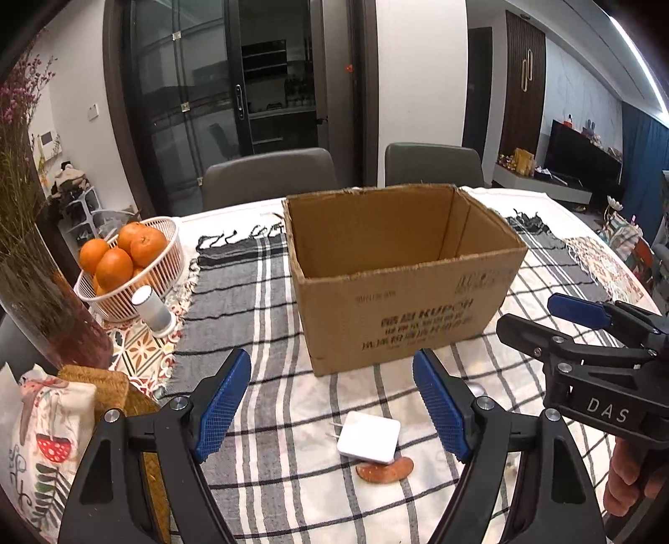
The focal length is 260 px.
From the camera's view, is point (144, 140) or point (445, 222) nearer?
point (445, 222)

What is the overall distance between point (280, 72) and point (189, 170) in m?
2.412

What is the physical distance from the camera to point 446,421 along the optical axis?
0.074 meters

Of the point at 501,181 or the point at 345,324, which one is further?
the point at 501,181

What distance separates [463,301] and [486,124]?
3.152 m

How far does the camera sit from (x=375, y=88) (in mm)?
1082

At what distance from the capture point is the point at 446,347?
0.981 feet

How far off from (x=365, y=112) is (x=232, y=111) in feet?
2.491

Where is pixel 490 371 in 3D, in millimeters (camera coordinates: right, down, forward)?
(200, 109, 266)

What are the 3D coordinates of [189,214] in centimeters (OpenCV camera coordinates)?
(-98.0, -48.7, 153.7)

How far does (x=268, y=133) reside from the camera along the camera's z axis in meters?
2.816

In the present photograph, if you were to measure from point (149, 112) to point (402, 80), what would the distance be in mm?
1499

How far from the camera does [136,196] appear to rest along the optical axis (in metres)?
1.237

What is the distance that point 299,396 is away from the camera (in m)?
0.265

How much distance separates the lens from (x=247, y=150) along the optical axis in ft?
4.322

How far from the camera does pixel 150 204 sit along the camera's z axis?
136.2 cm

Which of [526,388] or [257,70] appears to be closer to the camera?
[526,388]
